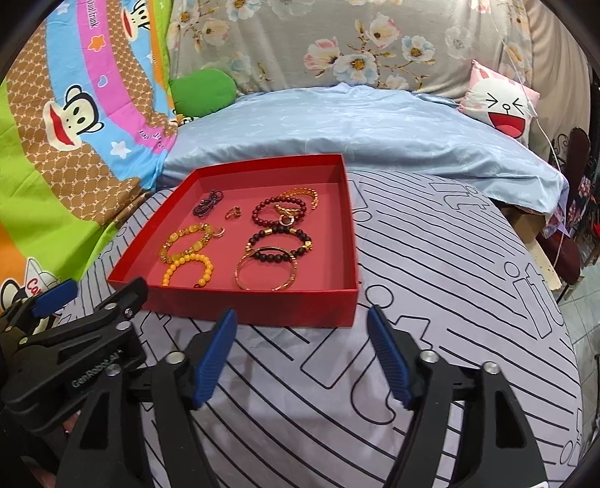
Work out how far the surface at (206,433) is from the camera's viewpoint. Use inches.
5
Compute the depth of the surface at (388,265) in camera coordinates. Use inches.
9
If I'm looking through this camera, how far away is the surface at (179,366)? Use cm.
7
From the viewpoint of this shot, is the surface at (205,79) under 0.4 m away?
no
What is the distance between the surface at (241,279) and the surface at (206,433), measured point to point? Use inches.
6
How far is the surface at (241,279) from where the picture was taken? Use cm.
22
